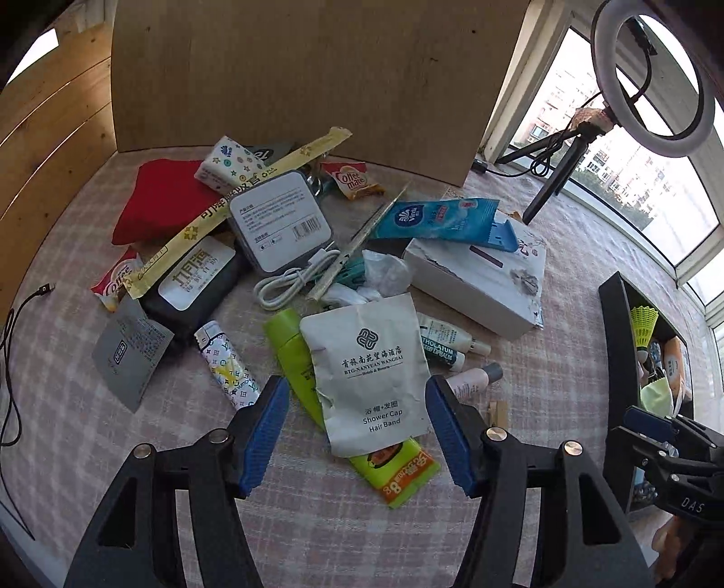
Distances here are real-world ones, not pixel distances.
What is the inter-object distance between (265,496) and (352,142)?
1.170 feet

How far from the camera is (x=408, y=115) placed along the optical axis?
0.257m

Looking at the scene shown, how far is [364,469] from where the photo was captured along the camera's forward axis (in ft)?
0.512

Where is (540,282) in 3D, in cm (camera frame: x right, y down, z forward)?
(16.1, -2.2, 20.6)

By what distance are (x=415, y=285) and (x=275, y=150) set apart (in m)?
0.221

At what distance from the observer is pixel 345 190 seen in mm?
261

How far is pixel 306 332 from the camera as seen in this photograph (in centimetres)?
16.4

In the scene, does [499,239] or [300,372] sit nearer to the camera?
[300,372]

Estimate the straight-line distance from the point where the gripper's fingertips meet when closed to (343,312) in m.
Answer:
0.055

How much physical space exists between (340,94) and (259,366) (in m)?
0.290

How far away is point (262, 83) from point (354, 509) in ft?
1.368

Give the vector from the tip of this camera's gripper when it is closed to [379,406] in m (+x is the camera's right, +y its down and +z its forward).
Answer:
(0.014, 0.028, 0.035)

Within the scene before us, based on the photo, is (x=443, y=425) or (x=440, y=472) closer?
(x=443, y=425)

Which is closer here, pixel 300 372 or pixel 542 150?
pixel 300 372

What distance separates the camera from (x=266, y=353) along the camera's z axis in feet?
0.621

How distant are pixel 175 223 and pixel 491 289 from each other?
0.261 meters

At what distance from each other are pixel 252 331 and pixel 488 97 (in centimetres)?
34.1

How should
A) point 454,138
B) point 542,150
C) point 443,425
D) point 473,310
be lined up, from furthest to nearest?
point 542,150
point 454,138
point 473,310
point 443,425

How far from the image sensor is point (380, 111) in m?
0.257

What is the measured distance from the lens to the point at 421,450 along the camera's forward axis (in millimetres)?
168

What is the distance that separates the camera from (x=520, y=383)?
0.686 ft

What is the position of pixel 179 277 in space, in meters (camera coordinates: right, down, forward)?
(-0.143, -0.023, 0.190)

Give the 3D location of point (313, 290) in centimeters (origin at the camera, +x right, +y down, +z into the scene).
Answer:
(-2.9, -1.1, 18.3)

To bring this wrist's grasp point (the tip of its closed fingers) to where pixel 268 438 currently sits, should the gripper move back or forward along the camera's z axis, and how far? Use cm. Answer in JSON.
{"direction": "back", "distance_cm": 4.9}

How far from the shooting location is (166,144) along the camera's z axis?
0.283 m

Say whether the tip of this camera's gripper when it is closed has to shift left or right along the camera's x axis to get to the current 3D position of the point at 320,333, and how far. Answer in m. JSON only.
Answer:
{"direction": "left", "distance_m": 0.022}

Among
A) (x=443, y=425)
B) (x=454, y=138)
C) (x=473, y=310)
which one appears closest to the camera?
(x=443, y=425)
